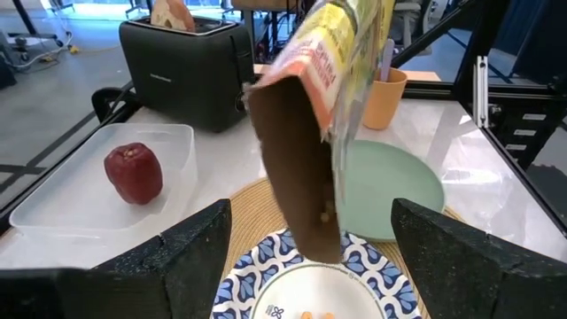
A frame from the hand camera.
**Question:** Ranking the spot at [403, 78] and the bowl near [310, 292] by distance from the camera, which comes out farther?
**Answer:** spot at [403, 78]

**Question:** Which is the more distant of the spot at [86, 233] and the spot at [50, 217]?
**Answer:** spot at [50, 217]

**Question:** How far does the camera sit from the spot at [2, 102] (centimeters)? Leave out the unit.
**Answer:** 246.0

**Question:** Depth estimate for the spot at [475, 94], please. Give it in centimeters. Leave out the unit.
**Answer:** 60.8

